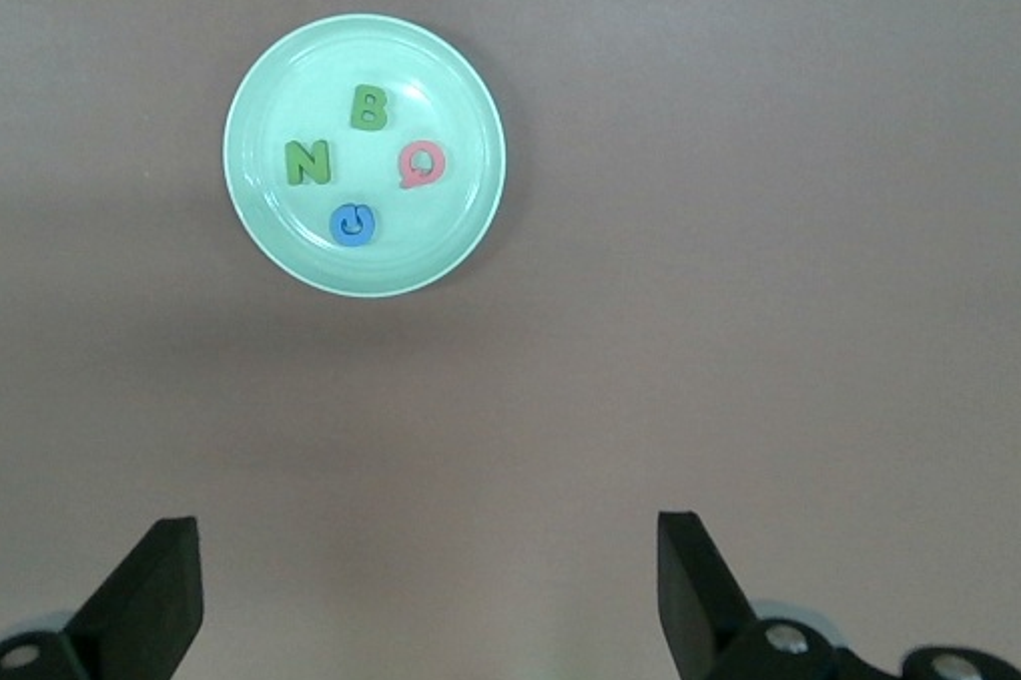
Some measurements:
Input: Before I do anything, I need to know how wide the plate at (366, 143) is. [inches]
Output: About 7.8 inches.
